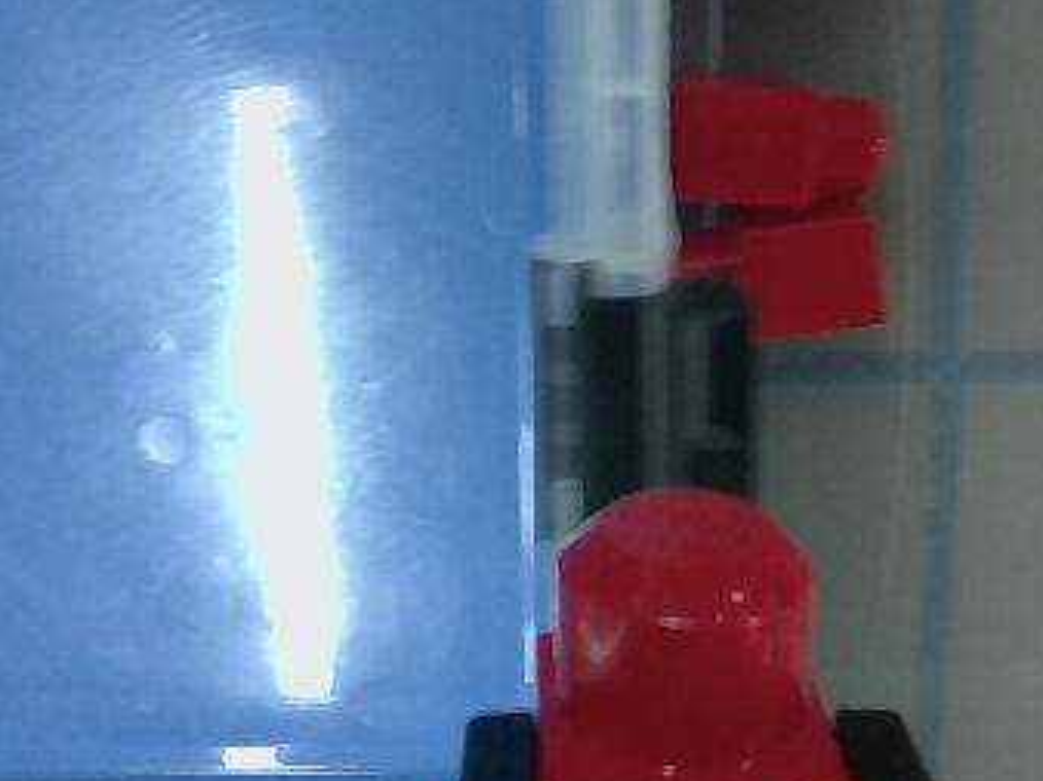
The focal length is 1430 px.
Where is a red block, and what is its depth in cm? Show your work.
Location: (692, 773)
Opposite edges: (541, 754), (837, 754)
Size in the image = 837 - 541 = 296 px
True size ≈ 2.9 cm
Distance from the camera = focal length * true size / size in the image = 1430 * 2.9 / 296 = 14.0 cm
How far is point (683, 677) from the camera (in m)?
0.139
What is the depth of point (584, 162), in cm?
23.7
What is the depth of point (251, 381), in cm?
41.7
